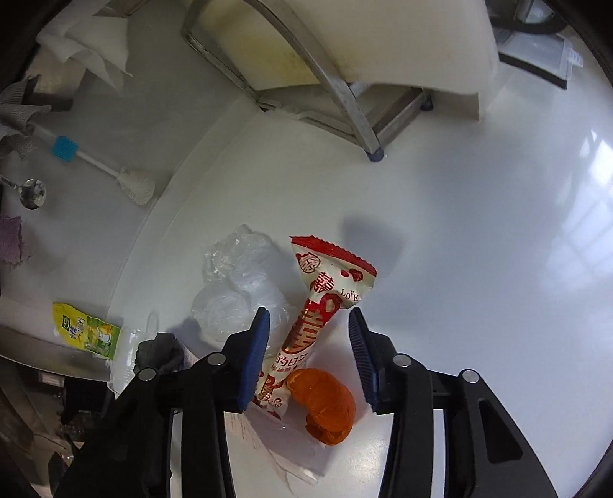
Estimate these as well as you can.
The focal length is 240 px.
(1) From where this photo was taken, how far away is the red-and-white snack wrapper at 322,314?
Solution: 0.110 m
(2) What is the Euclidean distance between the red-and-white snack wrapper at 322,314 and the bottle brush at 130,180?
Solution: 0.313 m
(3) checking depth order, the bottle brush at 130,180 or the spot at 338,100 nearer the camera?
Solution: the spot at 338,100
